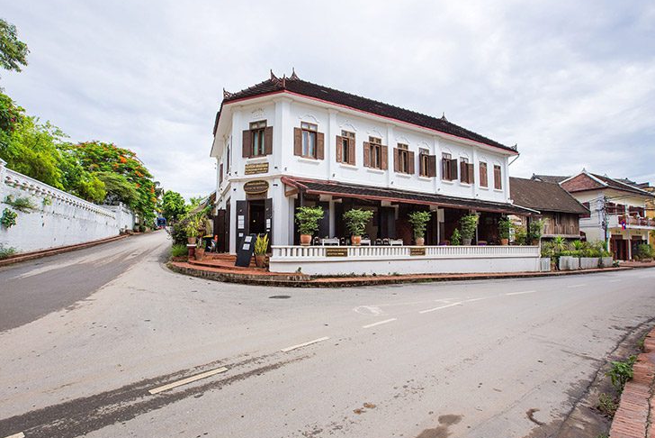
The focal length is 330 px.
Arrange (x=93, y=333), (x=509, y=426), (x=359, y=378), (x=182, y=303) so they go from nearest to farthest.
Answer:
(x=509, y=426)
(x=359, y=378)
(x=93, y=333)
(x=182, y=303)

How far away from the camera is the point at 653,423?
9.25 feet

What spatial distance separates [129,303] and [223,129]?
1293cm

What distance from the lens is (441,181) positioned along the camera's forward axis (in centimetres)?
1948

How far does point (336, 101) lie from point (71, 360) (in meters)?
14.7

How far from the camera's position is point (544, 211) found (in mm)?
28981

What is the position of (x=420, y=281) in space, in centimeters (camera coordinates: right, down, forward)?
(362, 244, 1288)

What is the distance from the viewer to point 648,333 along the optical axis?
19.7ft

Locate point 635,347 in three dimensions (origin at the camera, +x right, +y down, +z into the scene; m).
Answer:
(4.81, 2.01, 5.30)

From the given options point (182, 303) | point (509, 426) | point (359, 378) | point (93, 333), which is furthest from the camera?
point (182, 303)

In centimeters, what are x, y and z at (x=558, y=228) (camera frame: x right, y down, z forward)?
(2034, 83, 2976)

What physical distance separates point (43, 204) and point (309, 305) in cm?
1648

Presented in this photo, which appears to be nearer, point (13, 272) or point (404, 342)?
point (404, 342)

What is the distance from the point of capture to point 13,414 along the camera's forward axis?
8.79 feet

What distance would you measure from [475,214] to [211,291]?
15796 millimetres

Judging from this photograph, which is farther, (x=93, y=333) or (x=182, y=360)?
(x=93, y=333)

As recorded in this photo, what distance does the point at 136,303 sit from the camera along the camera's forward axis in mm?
7039

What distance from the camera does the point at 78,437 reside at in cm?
238

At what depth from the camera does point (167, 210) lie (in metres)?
50.8

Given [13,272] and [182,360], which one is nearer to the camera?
[182,360]

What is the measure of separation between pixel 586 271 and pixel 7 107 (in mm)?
31277

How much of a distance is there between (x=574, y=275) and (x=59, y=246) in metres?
29.0

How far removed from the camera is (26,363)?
12.3ft
